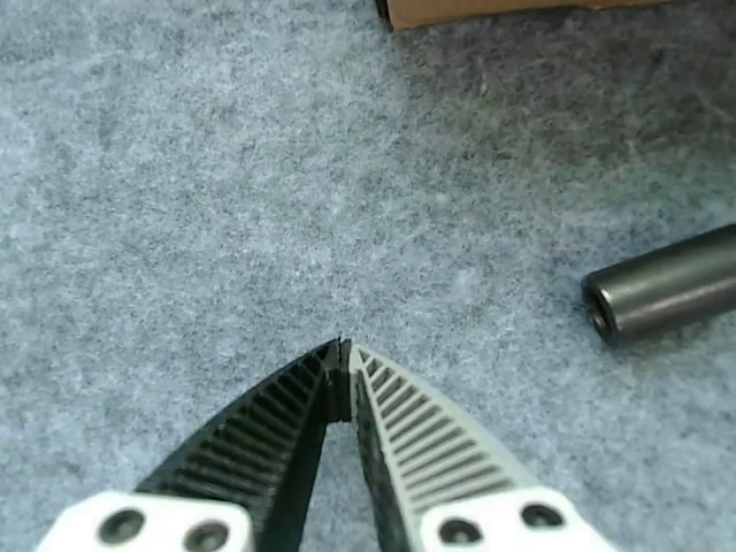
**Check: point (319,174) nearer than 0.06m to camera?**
No.

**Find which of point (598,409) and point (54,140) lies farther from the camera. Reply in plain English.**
Point (54,140) is further away.

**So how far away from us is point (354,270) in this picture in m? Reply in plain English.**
I'd estimate 0.134m.

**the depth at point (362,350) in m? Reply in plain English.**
0.122m.

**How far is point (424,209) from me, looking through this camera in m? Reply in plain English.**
I'd say 0.132m.

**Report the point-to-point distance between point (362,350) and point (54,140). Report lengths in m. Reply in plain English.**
The distance is about 0.108m.

